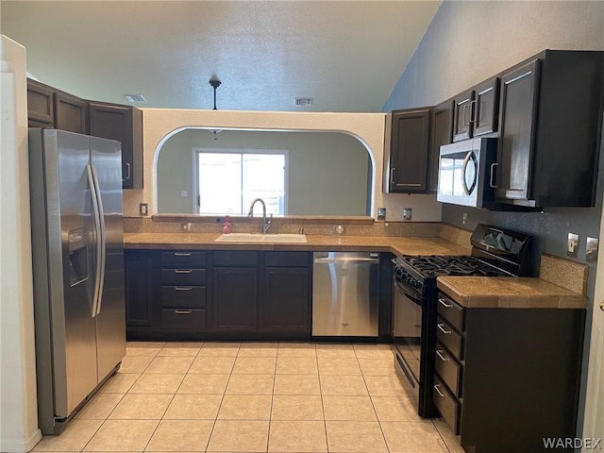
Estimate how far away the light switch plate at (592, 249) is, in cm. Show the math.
Edge pixels: (592, 237), (590, 262)
Actual size: about 11.9 cm
Size in pixels = sqrt((592 - 590)^2 + (262 - 237)^2) = 25 px
Focal length: about 410 px
Depth = focal length * actual size / size in pixels = 410 * 11.9 / 25 = 195.2 cm
